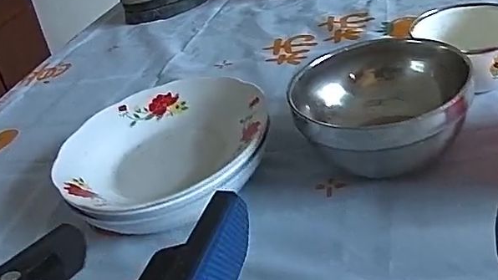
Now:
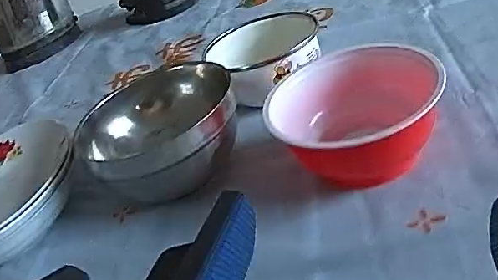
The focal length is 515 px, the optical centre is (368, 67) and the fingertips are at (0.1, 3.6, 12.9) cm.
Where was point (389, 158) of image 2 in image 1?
out of view
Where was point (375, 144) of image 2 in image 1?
out of view
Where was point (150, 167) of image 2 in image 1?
[391, 140]
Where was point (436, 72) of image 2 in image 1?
out of view
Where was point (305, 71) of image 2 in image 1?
out of view
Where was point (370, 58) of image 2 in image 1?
out of view
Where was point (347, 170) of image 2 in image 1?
out of view
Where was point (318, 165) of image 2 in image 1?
out of view
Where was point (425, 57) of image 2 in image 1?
out of view
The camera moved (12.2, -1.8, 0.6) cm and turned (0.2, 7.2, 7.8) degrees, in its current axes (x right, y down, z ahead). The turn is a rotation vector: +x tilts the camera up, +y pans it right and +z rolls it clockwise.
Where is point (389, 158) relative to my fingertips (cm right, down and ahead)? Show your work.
In image 1: out of view, so can't triangulate
Depth ~ 29.7 cm
Right of the camera = (x - centre x) * depth / focal length = (389 - 368) * 29.7 / 515 = 1.2 cm
Down from the camera = (y - centre y) * depth / focal length = (158 - 67) * 29.7 / 515 = 5.2 cm
From the fingertips = (right, down, depth) - fingertips = (1.2, 5.2, 29.7) - (0.1, 3.6, 12.9) = (1.1, 1.6, 16.8) cm
Would the fingertips close on that exact spot? no
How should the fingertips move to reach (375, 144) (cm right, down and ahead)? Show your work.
In image 1: out of view, so can't triangulate
Depth ~ 28.4 cm
Right of the camera = (x - centre x) * depth / focal length = (375 - 368) * 28.4 / 515 = 0.4 cm
Down from the camera = (y - centre y) * depth / focal length = (144 - 67) * 28.4 / 515 = 4.2 cm
From the fingertips = (right, down, depth) - fingertips = (0.4, 4.2, 28.4) - (0.1, 3.6, 12.9) = (0.3, 0.6, 15.5) cm
Would the fingertips close on that exact spot? no
